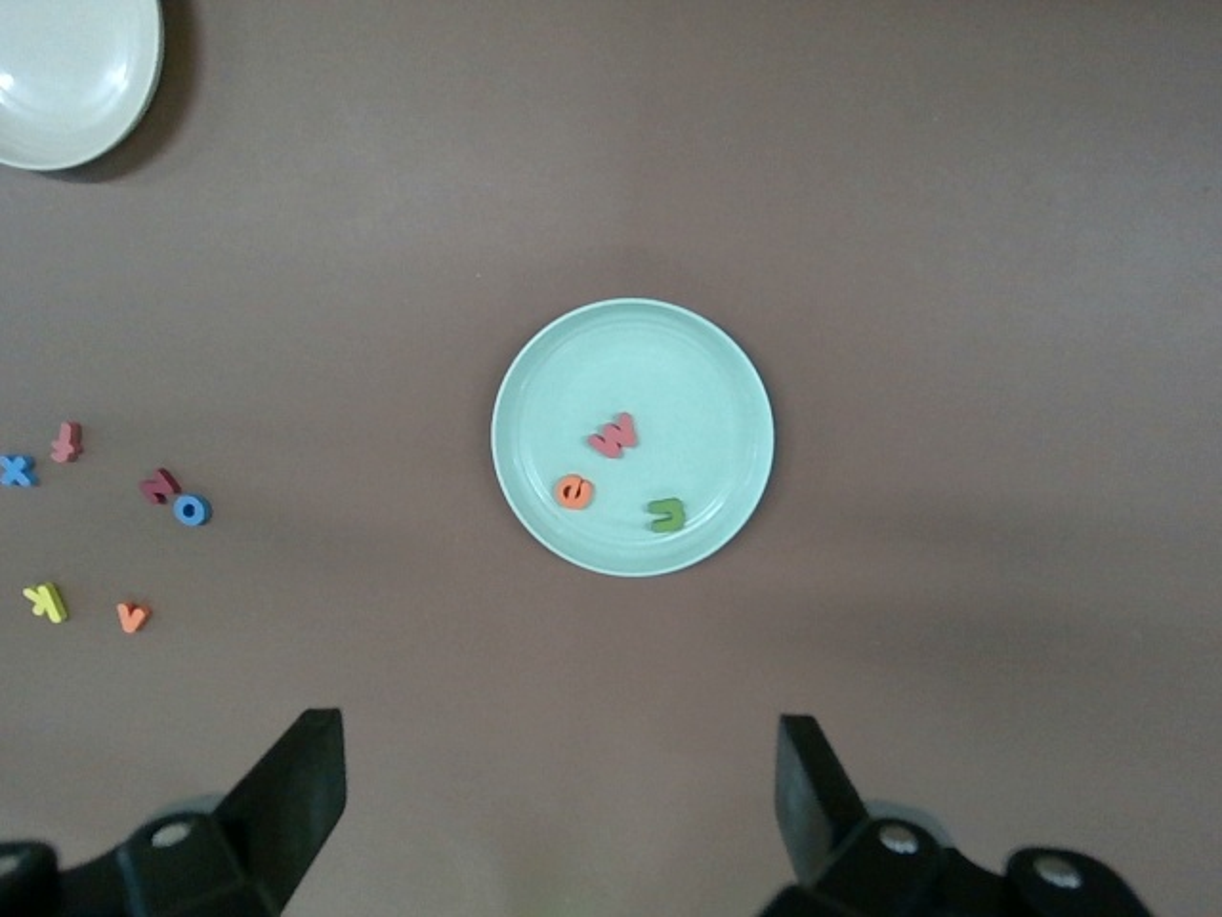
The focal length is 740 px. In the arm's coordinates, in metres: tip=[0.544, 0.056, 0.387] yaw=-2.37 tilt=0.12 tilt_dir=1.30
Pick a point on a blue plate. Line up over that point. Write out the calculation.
Blue plate: at (652, 362)
Where the gripper would land: (648, 451)
Gap right in the image: about 0.003 m
Gap up in the image: about 0.064 m
Image right, in the arm's axes = (cos(yaw), sin(yaw)) = (cos(-2.37), sin(-2.37)) = (-0.717, -0.697)
Image up, in the arm's axes = (-sin(yaw), cos(yaw)) = (0.697, -0.717)
Move = gap right * image right + gap up * image up = 0.003 * (-0.717, -0.697) + 0.064 * (0.697, -0.717) = (0.042, -0.048) m
New position = tip + move = (0.544, 0.056) + (0.042, -0.048) = (0.586, 0.008) m
Distance to move = sqrt(0.042^2 + (-0.048)^2) = 0.064 m
Already lined up (within 0.02 m)? 0.064 >= 0.02, so no
